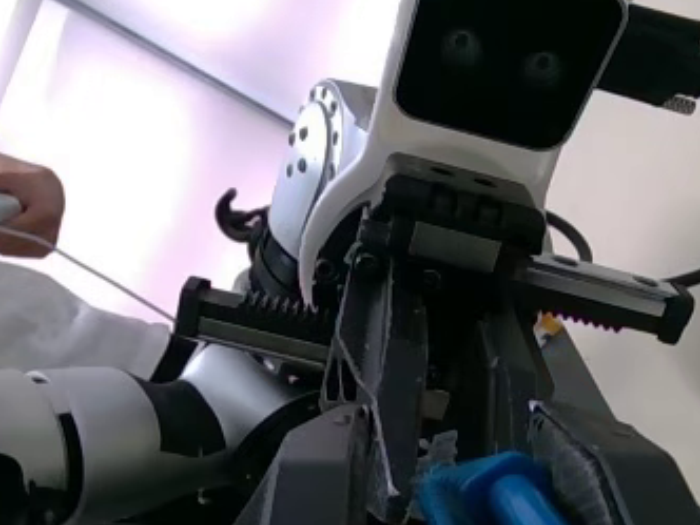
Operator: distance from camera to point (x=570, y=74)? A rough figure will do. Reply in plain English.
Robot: The z-distance from the camera to point (x=570, y=74) is 6 in.
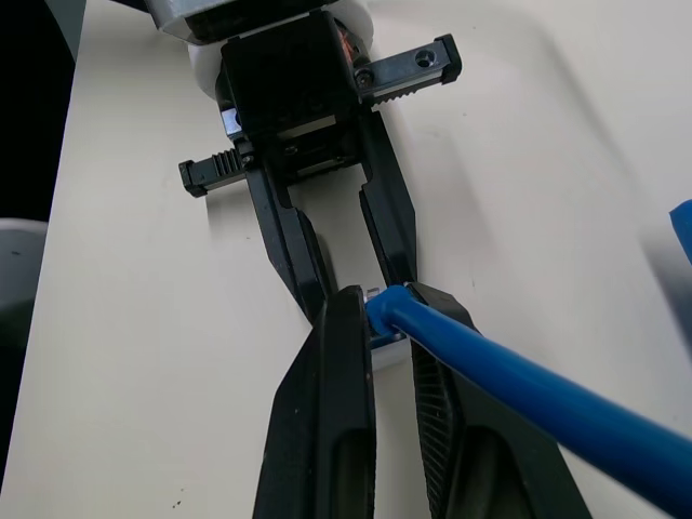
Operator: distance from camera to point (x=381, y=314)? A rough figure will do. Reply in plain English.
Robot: The z-distance from the camera to point (x=381, y=314) is 3 in.
